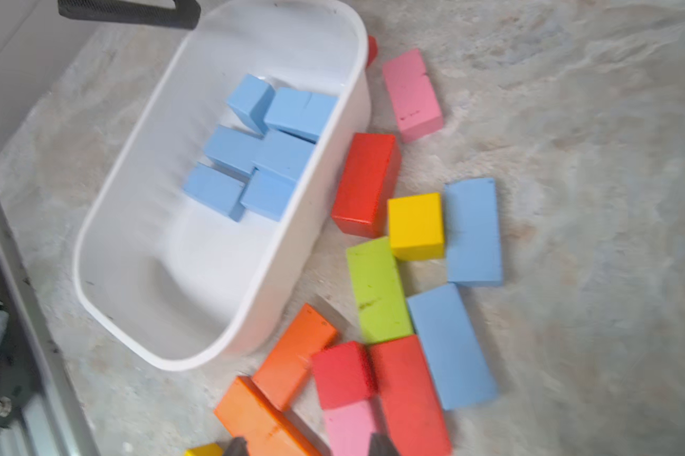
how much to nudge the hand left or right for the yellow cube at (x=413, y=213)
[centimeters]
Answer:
right: 6.2
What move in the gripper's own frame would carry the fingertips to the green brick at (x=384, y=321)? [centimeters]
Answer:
right: 4.5 / down: 4.6 / forward: 11.4
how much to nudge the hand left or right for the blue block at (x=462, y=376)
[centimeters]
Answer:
right: 8.3
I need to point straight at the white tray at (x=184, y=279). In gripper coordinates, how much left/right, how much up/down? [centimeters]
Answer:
left: 10.9 / down: 7.1
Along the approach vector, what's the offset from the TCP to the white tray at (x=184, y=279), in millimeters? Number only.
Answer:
199
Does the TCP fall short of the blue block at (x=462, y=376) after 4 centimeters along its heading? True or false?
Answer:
true
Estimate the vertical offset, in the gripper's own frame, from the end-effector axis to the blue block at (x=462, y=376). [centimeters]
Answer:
down: 5.7
